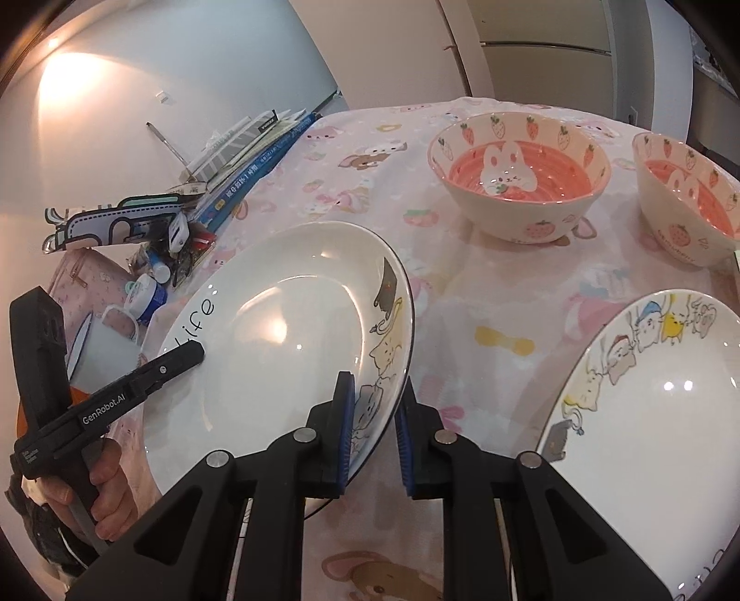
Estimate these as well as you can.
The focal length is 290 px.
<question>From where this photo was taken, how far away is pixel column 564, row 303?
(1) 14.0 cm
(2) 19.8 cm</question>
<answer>1</answer>
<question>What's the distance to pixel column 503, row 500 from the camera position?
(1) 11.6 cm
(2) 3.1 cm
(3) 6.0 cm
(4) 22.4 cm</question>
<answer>3</answer>
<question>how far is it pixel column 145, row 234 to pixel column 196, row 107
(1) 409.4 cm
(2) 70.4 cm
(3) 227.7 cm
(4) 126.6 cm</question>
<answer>3</answer>
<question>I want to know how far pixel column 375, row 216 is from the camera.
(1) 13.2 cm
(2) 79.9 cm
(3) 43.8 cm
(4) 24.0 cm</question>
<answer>4</answer>
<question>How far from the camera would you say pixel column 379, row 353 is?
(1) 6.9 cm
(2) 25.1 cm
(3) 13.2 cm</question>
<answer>3</answer>
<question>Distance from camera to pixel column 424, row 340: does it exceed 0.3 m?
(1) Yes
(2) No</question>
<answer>2</answer>
